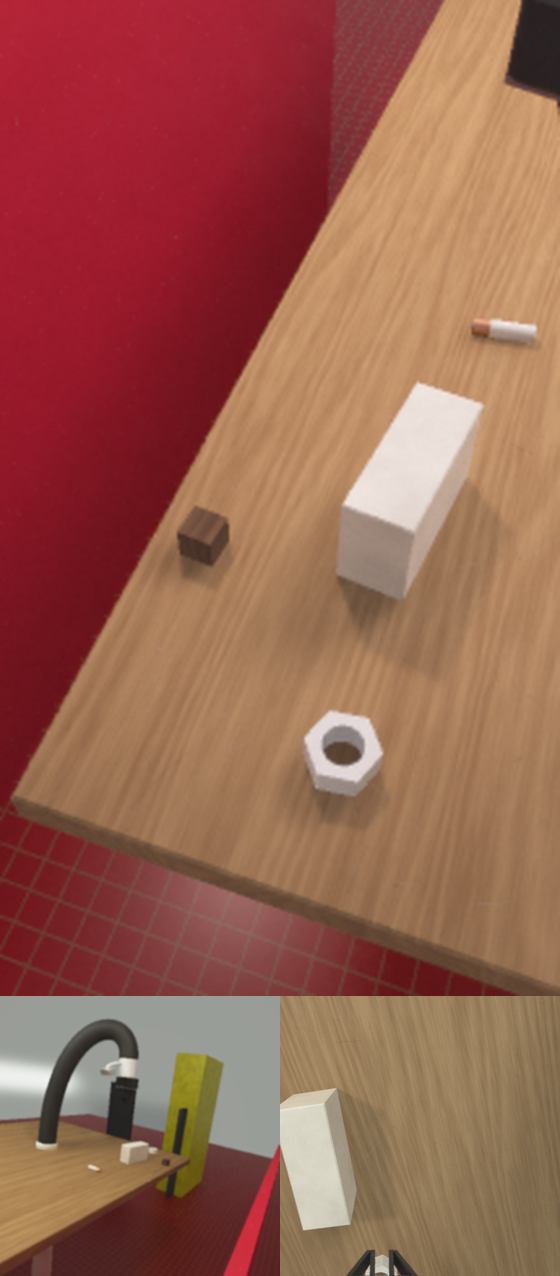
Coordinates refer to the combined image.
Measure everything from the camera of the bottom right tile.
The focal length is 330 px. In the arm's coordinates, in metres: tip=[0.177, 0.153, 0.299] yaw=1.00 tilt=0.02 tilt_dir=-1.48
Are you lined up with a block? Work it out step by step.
Block: at (317, 1158)
Going straight down, the gripper lands at: (385, 1115)
Gap right in the picture ≈ -0.061 m
Gap up in the picture ≈ -0.020 m
Picture right, in the arm's axes = (cos(yaw), sin(yaw)) = (cos(1.00), sin(1.00)) = (0.540, 0.841)
Picture up, in the arm's axes = (-sin(yaw), cos(yaw)) = (-0.841, 0.540)
Move = gap right × picture right + gap up × picture up = -0.061 × (0.540, 0.841) + (-0.020) × (-0.841, 0.540) = (-0.016, -0.062) m
New position = tip + move = (0.177, 0.153) + (-0.016, -0.062) = (0.161, 0.091) m
Distance to move = √((-0.016)² + (-0.062)²) = 0.064 m
Lined up (within 0.02 m)? 0.064 ≥ 0.02, so no
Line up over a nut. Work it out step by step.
Nut: at (382, 1266)
Going straight down, the gripper lands at: (385, 1115)
Gap right in the picture ≈ -0.004 m
Gap up in the picture ≈ -0.182 m
Picture right, in the arm's axes = (cos(yaw), sin(yaw)) = (cos(1.00), sin(1.00)) = (0.540, 0.841)
Picture up, in the arm's axes = (-sin(yaw), cos(yaw)) = (-0.841, 0.540)
Move = gap right × picture right + gap up × picture up = -0.004 × (0.540, 0.841) + (-0.182) × (-0.841, 0.540) = (0.151, -0.102) m
New position = tip + move = (0.177, 0.153) + (0.151, -0.102) = (0.328, 0.051) m
Distance to move = √(0.151² + (-0.102)²) = 0.182 m
Lined up before moving (within 0.02 m)? 0.182 ≥ 0.02, so no
